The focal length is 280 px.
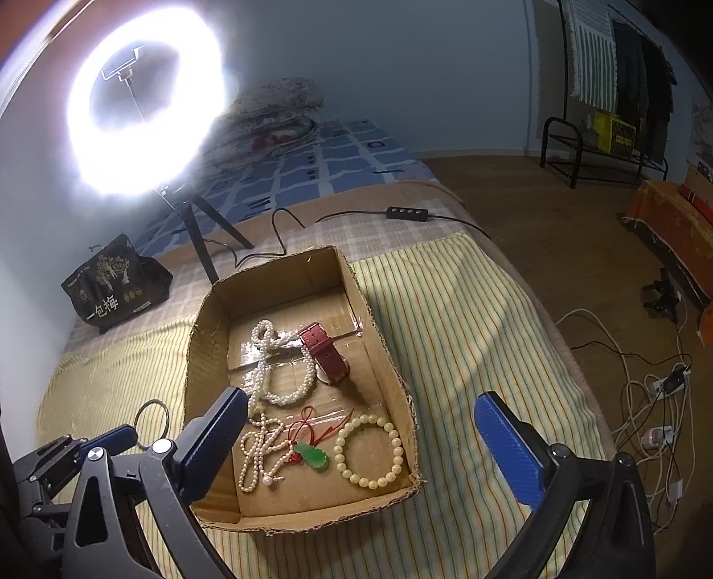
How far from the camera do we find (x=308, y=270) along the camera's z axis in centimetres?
31.6

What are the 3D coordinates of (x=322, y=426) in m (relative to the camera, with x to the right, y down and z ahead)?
(-0.032, 0.103, 0.227)

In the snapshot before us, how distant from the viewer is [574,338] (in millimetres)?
589

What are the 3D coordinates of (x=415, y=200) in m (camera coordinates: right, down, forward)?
(0.106, -0.206, 0.479)

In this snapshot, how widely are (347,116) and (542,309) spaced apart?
1531 millimetres

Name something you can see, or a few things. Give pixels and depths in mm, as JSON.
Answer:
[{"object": "tripod", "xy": [196, 241], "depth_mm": 367}]

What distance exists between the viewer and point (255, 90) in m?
0.74

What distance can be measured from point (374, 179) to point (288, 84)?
2.107 feet

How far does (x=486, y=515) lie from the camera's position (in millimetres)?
152

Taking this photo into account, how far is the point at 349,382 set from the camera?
0.834 ft

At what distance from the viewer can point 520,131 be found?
1372 millimetres

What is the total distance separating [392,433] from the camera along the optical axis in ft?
0.68

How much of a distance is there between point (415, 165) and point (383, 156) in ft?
0.49

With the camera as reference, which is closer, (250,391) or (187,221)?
(250,391)

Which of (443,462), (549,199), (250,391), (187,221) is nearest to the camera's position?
(443,462)

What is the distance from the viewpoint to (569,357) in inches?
9.33

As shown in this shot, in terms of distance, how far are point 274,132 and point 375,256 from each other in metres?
0.89

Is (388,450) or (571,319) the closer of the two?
(388,450)
